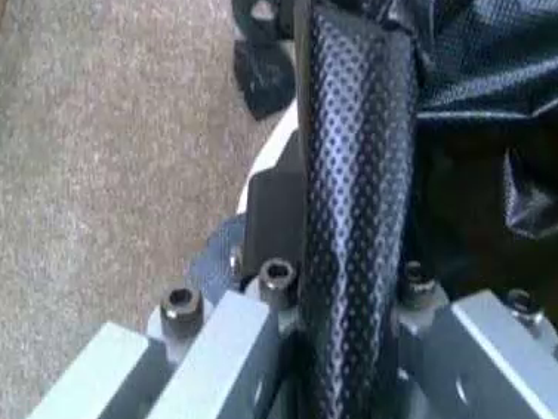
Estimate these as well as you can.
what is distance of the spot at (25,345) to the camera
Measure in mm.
355 millimeters.
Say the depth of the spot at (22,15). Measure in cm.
38.6 centimeters.
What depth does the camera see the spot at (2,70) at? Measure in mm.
374 millimeters.
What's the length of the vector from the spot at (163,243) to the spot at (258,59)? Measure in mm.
159 millimeters.
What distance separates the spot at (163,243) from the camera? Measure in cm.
40.0 centimeters.
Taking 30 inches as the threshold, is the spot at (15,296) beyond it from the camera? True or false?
False.
